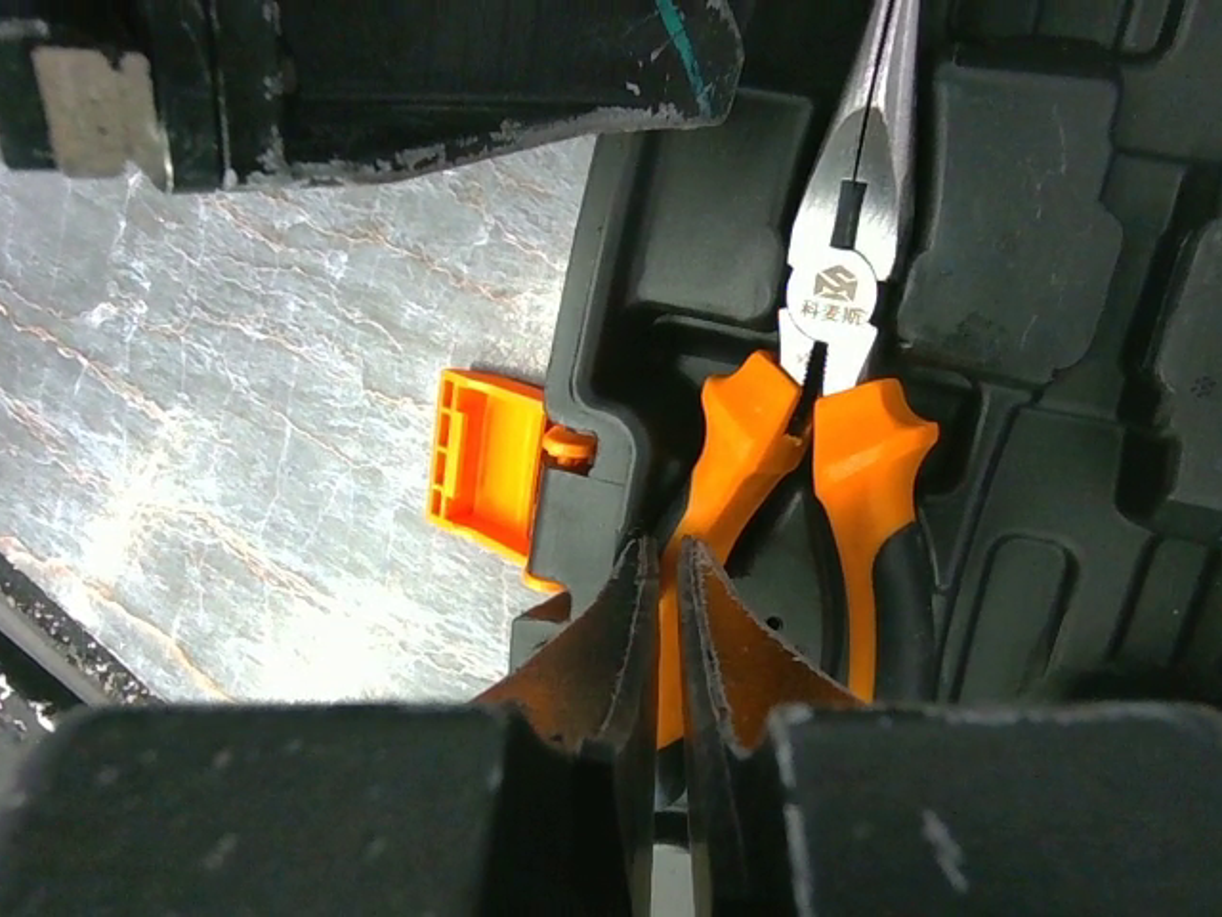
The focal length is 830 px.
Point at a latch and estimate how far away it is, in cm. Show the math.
Pixel: (487, 469)
Opposite edges: (483, 544), (526, 385)
Size in pixels = √((526 - 483)² + (544 - 385)²) = 165 px
Actual size ≈ 3.9 cm
Distance = focal length × actual size / size in pixels = 830 × 3.9 / 165 = 19.6 cm
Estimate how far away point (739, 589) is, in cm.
14.9
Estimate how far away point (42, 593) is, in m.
0.238
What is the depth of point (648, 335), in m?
0.150
